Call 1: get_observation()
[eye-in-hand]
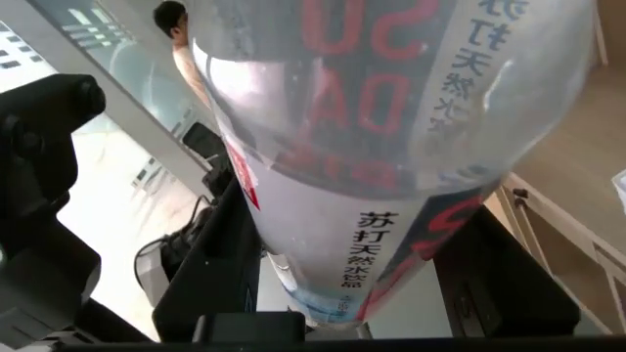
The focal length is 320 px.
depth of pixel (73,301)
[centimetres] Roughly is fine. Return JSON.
{"answer_cm": 24}
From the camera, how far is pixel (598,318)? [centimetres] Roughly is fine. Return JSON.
{"answer_cm": 85}
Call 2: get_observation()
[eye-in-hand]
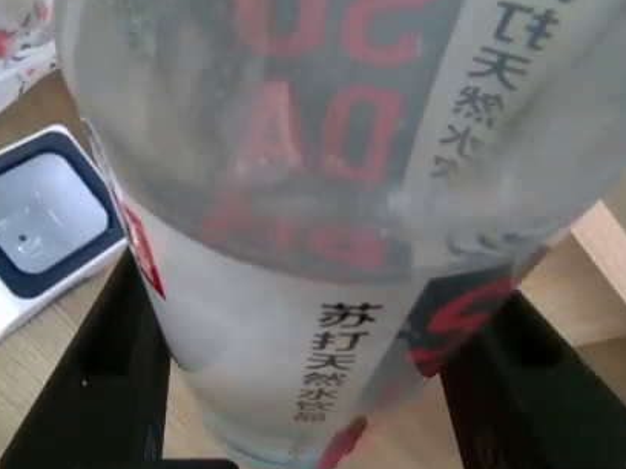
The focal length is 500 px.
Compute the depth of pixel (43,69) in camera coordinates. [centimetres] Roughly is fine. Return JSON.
{"answer_cm": 37}
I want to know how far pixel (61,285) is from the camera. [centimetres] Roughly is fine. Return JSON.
{"answer_cm": 31}
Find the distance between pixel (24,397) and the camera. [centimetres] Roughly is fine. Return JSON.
{"answer_cm": 29}
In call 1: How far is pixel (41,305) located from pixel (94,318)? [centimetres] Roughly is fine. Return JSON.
{"answer_cm": 5}
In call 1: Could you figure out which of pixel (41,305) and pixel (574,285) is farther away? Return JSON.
{"answer": "pixel (574,285)"}
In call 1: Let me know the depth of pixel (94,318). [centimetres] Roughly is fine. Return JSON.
{"answer_cm": 26}
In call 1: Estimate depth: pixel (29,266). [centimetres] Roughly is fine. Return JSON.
{"answer_cm": 21}
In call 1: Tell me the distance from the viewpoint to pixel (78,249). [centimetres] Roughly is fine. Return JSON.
{"answer_cm": 24}
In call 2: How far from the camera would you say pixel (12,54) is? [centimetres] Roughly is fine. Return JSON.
{"answer_cm": 37}
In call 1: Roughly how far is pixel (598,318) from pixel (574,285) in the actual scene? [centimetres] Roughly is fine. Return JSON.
{"answer_cm": 9}
